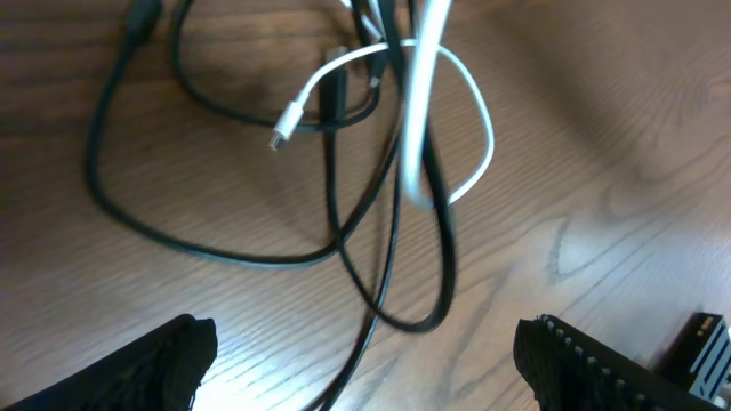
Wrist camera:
Input: Which lies at a shorter distance from the camera: the point at (541, 391) or the point at (61, 239)?
Output: That's the point at (541, 391).
Input: Which lies at a shorter distance from the camera: the point at (181, 355) or the point at (107, 104)?
Output: That's the point at (181, 355).
Input: Which lies at a shorter distance from the camera: the point at (88, 104) or the point at (242, 340)?
Output: That's the point at (88, 104).
Input: Guess how far the point at (17, 327) is from the lens. No need to be exact.
Output: It's 15 centimetres away.
Input: Please give distance of the point at (17, 327) from the point at (61, 239). No need to be exact.
Output: About 4 centimetres.
